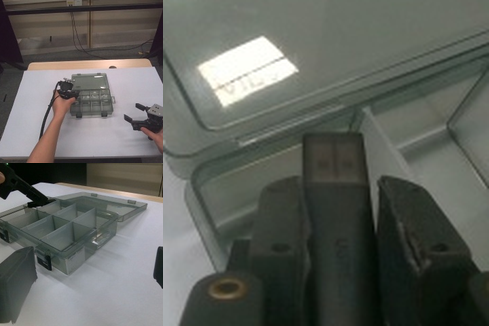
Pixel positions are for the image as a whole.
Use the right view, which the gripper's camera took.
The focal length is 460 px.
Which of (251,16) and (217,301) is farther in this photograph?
(251,16)

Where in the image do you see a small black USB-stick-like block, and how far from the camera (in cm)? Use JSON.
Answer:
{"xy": [337, 261], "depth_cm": 9.2}

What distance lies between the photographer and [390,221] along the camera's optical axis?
0.09m

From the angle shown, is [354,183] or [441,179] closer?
[354,183]

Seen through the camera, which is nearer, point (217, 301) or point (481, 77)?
point (217, 301)

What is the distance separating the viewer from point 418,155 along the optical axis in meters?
0.17

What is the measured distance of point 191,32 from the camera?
0.584 ft

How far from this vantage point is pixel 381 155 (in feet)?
0.35

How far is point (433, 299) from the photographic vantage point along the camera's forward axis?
0.238 ft

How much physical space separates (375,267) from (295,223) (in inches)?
0.77

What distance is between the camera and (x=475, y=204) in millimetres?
162

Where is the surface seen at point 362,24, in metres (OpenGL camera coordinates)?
(0.015, 0.057, -0.194)

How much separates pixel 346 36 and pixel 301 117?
0.279ft

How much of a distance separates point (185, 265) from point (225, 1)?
0.360 ft

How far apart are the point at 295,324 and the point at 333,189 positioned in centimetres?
3.3

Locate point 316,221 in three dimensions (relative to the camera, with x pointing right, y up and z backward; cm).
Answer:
(-0.2, -1.2, -9.7)

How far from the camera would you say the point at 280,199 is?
0.310 feet

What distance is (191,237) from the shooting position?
5.56 inches
